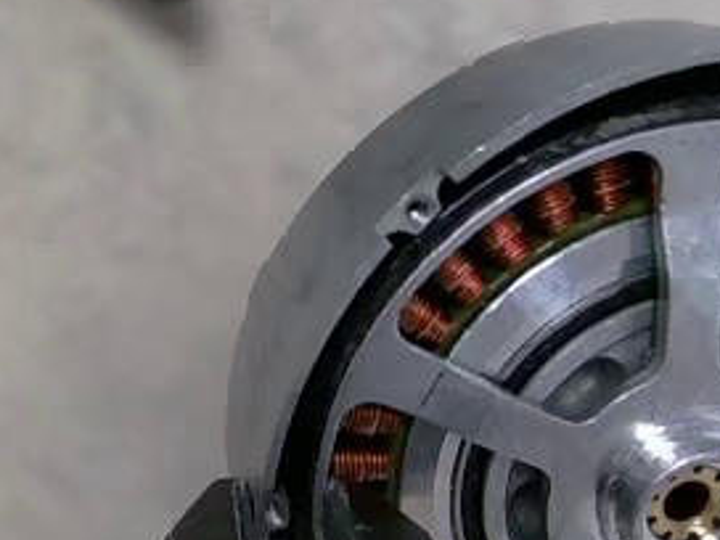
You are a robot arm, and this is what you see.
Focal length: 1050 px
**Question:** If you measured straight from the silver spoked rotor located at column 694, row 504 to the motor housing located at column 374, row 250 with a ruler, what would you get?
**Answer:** about 1.6 inches

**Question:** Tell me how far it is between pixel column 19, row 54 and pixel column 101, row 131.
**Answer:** about 0.7 inches

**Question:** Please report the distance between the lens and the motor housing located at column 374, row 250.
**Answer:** about 3.8 inches

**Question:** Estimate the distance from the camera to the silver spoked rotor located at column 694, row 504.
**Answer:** about 4.1 inches

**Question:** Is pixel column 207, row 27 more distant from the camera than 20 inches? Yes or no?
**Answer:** no

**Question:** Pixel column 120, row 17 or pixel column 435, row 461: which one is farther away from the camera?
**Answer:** pixel column 120, row 17

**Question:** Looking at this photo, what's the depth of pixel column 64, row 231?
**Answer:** about 5.8 inches

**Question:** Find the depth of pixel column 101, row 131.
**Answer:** about 6.1 inches

